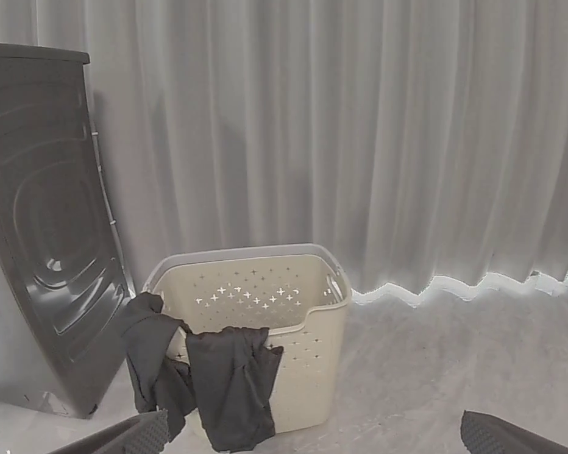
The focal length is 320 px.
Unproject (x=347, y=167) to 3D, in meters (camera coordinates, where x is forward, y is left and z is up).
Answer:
(0.960, -0.193, 0.184)

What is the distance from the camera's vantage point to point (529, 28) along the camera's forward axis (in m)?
0.717

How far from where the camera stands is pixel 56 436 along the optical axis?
23.08 inches

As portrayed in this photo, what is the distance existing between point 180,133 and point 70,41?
1.566ft

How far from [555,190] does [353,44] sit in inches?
35.07

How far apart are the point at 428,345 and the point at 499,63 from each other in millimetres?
916

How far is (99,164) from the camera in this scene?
2.604 ft

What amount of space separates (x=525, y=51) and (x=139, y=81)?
118.6 centimetres

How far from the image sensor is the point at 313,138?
0.887 meters

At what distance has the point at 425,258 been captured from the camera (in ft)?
3.368

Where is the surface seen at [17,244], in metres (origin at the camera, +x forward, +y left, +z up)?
(0.501, 0.506, -0.023)

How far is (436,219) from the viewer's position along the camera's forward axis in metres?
0.960

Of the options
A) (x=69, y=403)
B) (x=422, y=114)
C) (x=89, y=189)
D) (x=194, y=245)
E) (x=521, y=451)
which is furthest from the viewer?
(x=194, y=245)

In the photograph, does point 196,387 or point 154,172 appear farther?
point 154,172

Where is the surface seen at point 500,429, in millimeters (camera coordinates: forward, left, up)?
(69, -63, -59)

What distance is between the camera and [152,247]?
3.560 feet

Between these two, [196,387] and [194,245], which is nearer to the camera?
[196,387]

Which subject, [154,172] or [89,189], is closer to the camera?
[89,189]

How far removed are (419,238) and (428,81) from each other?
0.508 m

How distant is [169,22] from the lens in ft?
2.555

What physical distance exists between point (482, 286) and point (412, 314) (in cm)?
39.4

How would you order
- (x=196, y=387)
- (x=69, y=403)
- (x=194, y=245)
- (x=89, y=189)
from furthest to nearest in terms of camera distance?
(x=194, y=245)
(x=89, y=189)
(x=69, y=403)
(x=196, y=387)

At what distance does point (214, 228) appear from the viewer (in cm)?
108.6
